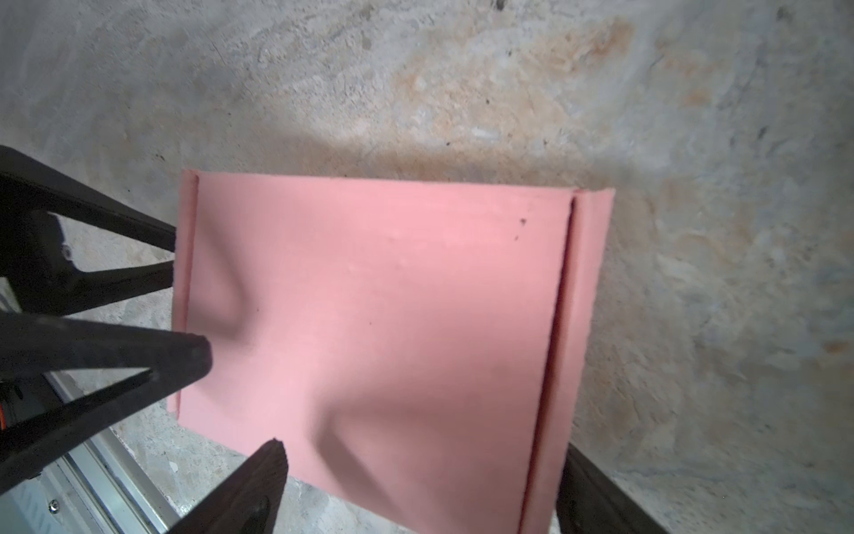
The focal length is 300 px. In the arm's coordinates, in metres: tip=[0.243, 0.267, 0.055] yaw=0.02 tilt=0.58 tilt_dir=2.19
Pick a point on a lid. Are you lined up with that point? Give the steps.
Lid: pixel (392, 301)
Spot straight below the gripper: (407, 459)
Error right in the picture ≈ -0.004 m
Error up in the picture ≈ 0.046 m
Picture right, in the arm's axes = (cos(yaw), sin(yaw)) = (cos(0.02), sin(0.02)) = (1.000, 0.020)
Picture up, in the arm's axes = (-sin(yaw), cos(yaw)) = (-0.020, 1.000)
Move = error right · picture right + error up · picture up = -0.004 · (1.000, 0.020) + 0.046 · (-0.020, 1.000) = (-0.005, 0.046) m
Goal = tip + move = (0.243, 0.267) + (-0.005, 0.046) = (0.238, 0.313) m
Distance to move = √((-0.005)² + 0.046²) = 0.046 m
Lined up (within 0.02 m)? 0.046 ≥ 0.02, so no
